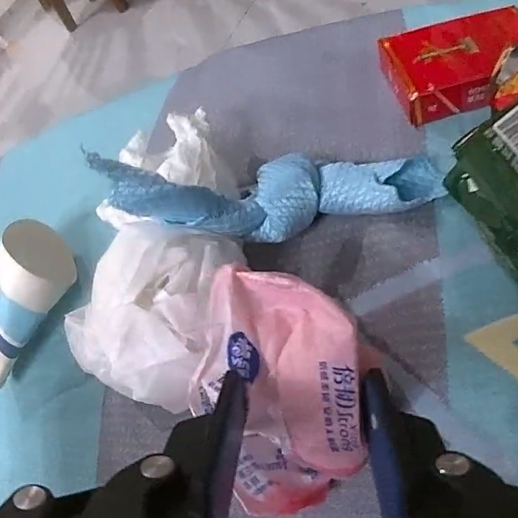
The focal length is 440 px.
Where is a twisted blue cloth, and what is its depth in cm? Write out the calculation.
Pixel: (295, 187)
Edges: (266, 163), (266, 242)
Apparent span = 242 - 163 = 79 px
True span ≈ 3.5 cm
Distance = focal length * true span / apparent span = 440 * 3.5 / 79 = 19.5 cm
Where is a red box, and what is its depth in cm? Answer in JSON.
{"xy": [438, 70], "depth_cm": 19.8}
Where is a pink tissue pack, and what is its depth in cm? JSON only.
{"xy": [279, 332], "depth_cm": 12.4}
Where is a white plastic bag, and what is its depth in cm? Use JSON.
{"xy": [140, 335], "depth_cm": 15.2}
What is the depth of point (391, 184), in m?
0.186
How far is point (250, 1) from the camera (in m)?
0.974
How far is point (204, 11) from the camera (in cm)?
104.3
